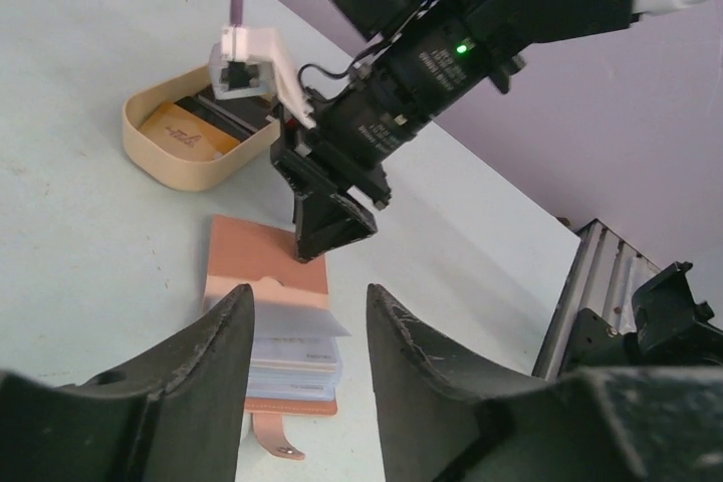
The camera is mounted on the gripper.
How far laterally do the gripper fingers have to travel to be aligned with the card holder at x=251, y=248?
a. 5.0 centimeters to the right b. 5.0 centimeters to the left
b.

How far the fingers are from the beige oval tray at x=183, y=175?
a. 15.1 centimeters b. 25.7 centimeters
b.

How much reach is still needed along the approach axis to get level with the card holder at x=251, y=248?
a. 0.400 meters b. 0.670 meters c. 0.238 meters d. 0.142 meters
d.

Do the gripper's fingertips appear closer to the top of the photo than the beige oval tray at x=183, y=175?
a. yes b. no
b.

